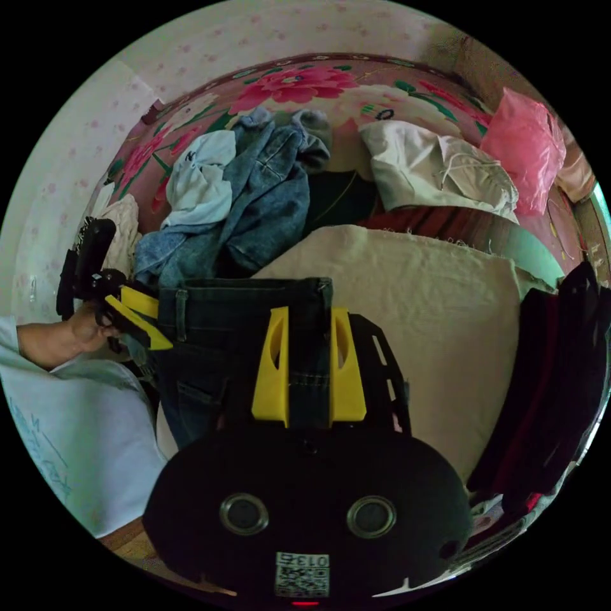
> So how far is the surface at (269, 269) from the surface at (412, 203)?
~24.3 cm.
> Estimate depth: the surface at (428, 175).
~25.8 cm.
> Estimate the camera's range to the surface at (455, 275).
~19.9 cm.
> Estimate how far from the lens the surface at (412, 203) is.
~21.9 cm.
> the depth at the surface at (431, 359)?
~20.4 cm.
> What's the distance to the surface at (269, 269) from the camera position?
~22.8 cm.
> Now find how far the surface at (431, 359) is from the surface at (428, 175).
~36.8 cm.
